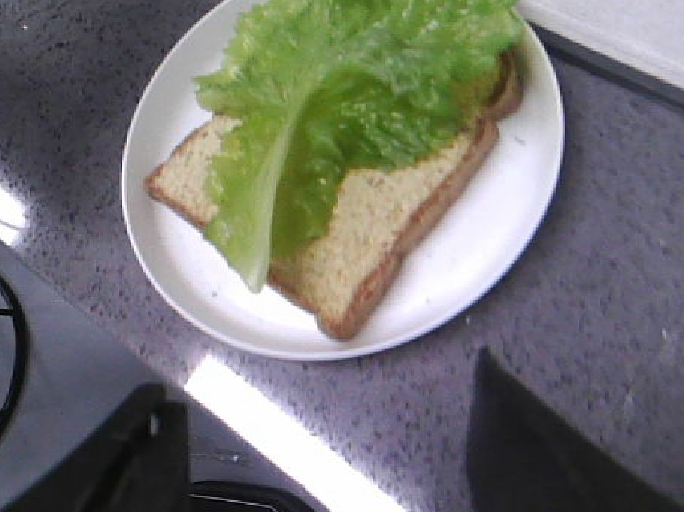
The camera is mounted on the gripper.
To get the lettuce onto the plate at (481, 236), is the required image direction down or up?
down
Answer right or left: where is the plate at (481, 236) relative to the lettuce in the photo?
right
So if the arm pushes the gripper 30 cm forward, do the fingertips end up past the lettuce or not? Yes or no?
yes
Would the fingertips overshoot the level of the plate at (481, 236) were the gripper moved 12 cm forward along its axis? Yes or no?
no
